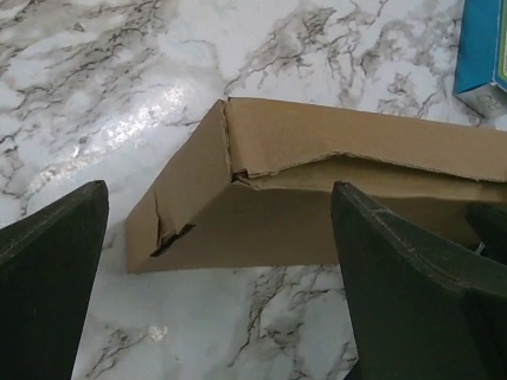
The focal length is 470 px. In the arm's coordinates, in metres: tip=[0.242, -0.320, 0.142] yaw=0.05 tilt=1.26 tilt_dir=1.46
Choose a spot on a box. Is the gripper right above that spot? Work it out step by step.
Box: pixel (493, 68)
Going straight down, the gripper lands at: (197, 204)
Offset right in the image ~ 0.293 m
Offset up in the image ~ 0.157 m
Image right, in the arm's axes = (cos(yaw), sin(yaw)) = (cos(0.05), sin(0.05)) = (0.999, 0.050)
Image up, in the arm's axes = (-sin(yaw), cos(yaw)) = (-0.050, 0.999)
Move = offset right * image right + offset up * image up = 0.293 * (0.999, 0.050) + 0.157 * (-0.050, 0.999) = (0.285, 0.171) m
Goal = tip + move = (0.242, -0.320) + (0.285, 0.171) = (0.527, -0.149) m
Length of the move = sqrt(0.285**2 + 0.171**2) = 0.332 m
Lined up (within 0.02 m)? 0.332 >= 0.02, so no
